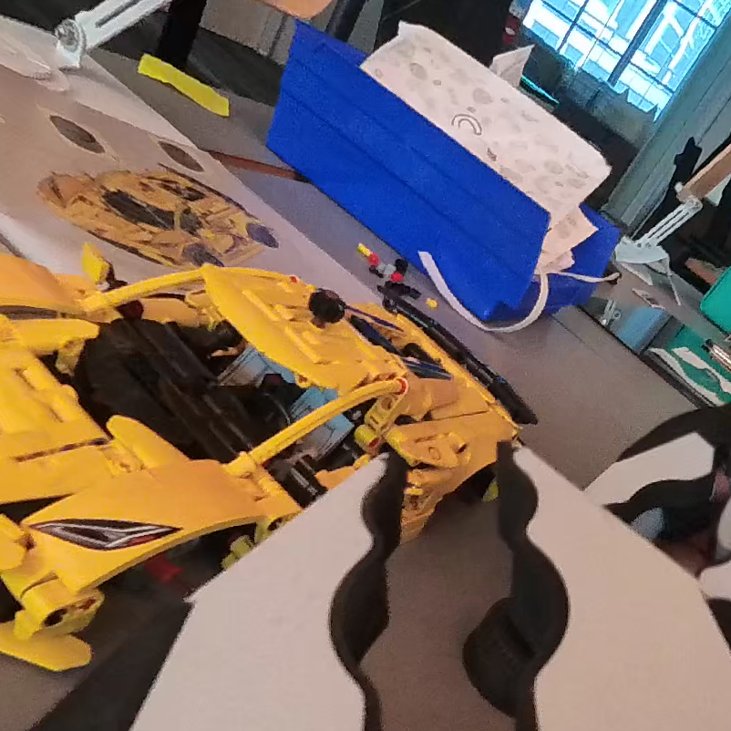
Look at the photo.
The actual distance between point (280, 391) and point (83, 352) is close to 6.8 cm.
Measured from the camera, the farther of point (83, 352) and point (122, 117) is point (122, 117).
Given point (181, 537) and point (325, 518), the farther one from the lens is point (181, 537).
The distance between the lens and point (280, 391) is 28.2 cm.
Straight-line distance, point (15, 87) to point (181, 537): 35.2 cm.
